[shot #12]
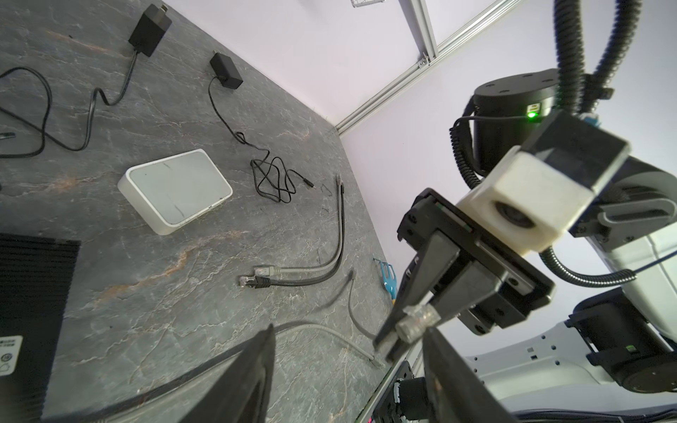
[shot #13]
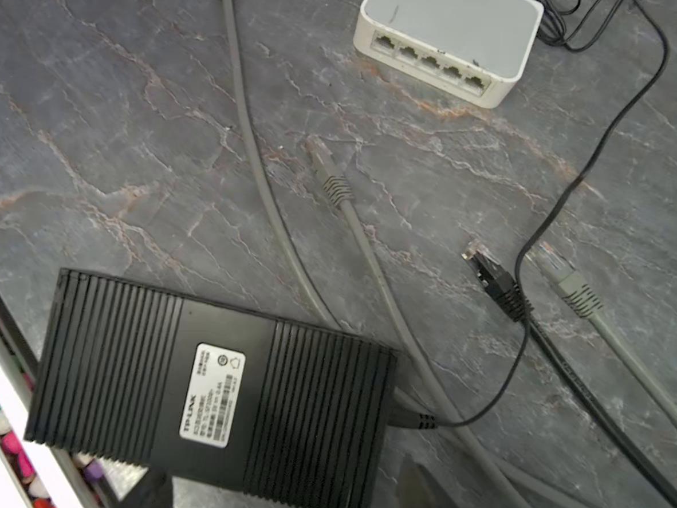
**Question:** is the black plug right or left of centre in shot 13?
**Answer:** Right

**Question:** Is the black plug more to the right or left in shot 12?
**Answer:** Left

